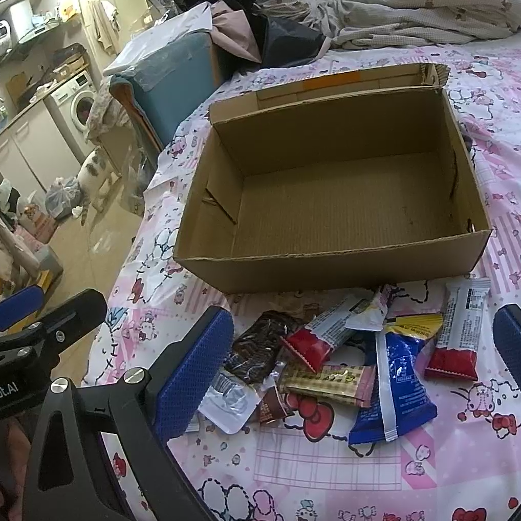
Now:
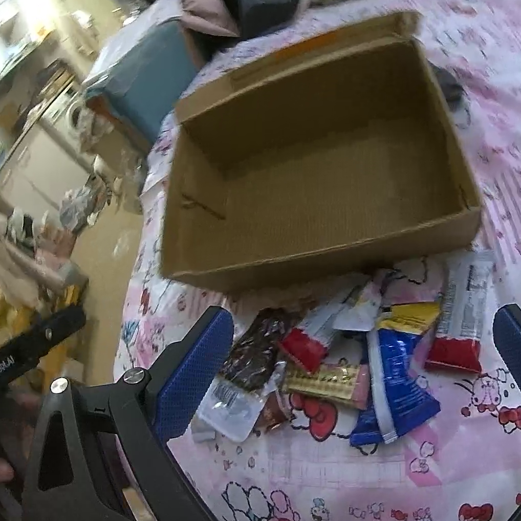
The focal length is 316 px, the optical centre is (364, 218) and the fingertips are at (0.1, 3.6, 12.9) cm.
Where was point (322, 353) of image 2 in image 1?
[326, 355]
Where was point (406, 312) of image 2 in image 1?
[411, 322]
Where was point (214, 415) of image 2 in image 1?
[208, 405]
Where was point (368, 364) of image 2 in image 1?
[374, 364]
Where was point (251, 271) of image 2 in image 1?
[264, 267]
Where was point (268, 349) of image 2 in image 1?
[270, 347]
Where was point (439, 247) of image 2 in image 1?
[442, 271]
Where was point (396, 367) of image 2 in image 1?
[403, 366]
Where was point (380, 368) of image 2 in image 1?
[386, 367]
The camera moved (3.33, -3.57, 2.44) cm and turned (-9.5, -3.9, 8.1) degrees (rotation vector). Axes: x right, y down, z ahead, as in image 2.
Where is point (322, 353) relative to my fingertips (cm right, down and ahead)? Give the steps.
Same point in image 1: (326, 355)
Lens distortion: large, but it has little effect on this depth
With the camera's turn undone = (326, 355) rotated by (9.5, 3.9, -8.1) degrees = (364, 298)
Disparity in y = 298 - 353 = -55 px
Pixels from centre = 298 - 218 = 80 px
Depth = (focal length * move down - pixels from centre * move ahead) / disparity = (316 * (-3.57) - 80 * 2.44) / (-55) = (-1128.12 - 195.2) / (-55) = -1323.32 / (-55) = 24.1 cm
Right of the camera: about -3.4 cm
Down from the camera: about 11.1 cm
From the fingertips = (right, down, depth) - fingertips = (-3.4, 11.1, 24.1) - (0.1, 3.6, 12.9) = (-3.5, 7.5, 11.2) cm
Is that point where the fingertips would close? no
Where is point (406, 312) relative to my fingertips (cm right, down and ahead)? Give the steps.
Same point in image 1: (411, 322)
Lens distortion: small
With the camera's turn undone = (411, 322) rotated by (9.5, 3.9, -8.1) degrees = (441, 259)
Disparity in y = 259 - 312 = -53 px
Pixels from centre = 259 - 218 = 41 px
Depth = (focal length * move down - pixels from centre * move ahead) / disparity = (316 * (-3.57) - 41 * 2.44) / (-53) = (-1128.12 - 100.04) / (-53) = -1228.16 / (-53) = 23.2 cm
Right of the camera: about 3.2 cm
Down from the camera: about 7.2 cm
From the fingertips = (right, down, depth) - fingertips = (3.2, 7.2, 23.2) - (0.1, 3.6, 12.9) = (3.1, 3.6, 10.3) cm
Is that point where the fingertips would close? no
